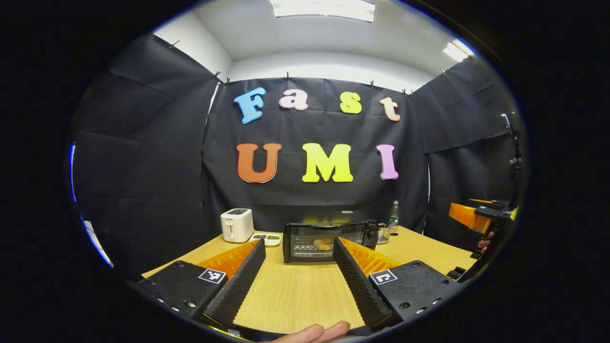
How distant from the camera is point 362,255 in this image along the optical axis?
10.2 cm

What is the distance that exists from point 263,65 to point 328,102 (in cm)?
86.0

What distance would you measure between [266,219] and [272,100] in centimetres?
98.2

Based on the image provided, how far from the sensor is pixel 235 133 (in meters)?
0.967

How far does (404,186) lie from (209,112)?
1.567 m

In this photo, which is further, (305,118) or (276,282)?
(305,118)

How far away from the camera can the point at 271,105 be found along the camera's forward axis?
3.361 feet

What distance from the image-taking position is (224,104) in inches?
38.07

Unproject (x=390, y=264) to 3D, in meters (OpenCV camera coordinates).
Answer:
(0.063, 0.074, 0.078)

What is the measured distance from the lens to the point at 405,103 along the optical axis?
3.325 feet

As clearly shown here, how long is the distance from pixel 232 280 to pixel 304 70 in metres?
1.583

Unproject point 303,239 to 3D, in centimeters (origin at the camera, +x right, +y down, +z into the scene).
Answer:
(0.1, 23.9, 45.2)

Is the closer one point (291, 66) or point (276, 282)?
point (276, 282)

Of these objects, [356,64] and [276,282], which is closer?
[276,282]

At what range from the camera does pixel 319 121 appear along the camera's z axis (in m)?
1.019

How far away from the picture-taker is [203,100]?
0.811 metres

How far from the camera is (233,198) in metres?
0.892

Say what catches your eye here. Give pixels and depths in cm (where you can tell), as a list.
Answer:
- white toaster [237, 225]: 59.1 cm
- wooden table [295, 295]
- small divided dish [267, 238]
- black electric oven [314, 233]: 45.4 cm
